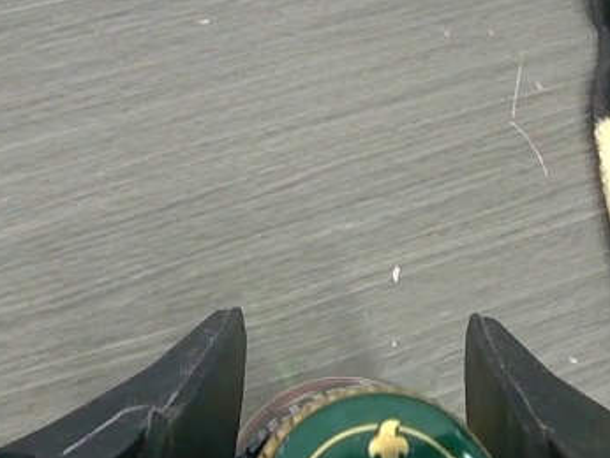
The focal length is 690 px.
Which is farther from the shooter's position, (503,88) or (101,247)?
(503,88)

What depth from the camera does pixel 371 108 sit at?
0.984 feet

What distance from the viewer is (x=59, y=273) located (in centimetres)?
27.2

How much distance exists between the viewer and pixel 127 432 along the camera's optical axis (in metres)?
0.084

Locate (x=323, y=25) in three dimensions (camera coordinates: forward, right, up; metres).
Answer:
(0.317, 0.009, 0.092)

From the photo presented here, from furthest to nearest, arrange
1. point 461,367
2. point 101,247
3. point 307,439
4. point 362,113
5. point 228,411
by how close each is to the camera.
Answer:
point 362,113, point 101,247, point 461,367, point 228,411, point 307,439

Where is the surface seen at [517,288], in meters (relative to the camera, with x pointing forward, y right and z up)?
(0.267, 0.084, -0.023)

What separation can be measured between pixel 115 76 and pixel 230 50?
5.1 cm

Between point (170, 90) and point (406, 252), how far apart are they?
0.405 feet

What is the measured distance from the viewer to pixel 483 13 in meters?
0.320

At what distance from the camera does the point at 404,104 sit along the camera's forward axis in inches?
11.82

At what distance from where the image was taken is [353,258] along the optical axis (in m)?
0.273

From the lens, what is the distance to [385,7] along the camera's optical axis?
1.053 feet

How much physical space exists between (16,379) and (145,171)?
0.306ft

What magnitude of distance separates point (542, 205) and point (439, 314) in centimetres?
6.5

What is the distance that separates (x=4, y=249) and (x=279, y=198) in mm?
108

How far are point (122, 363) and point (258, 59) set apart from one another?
5.63 inches

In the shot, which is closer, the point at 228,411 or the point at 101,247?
the point at 228,411

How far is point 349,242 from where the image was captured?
0.276m

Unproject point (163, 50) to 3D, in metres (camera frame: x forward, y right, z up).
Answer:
(0.313, -0.062, 0.079)

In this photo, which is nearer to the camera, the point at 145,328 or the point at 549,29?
the point at 145,328

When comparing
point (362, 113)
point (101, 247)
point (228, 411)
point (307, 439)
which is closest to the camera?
point (307, 439)

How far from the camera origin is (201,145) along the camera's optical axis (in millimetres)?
294
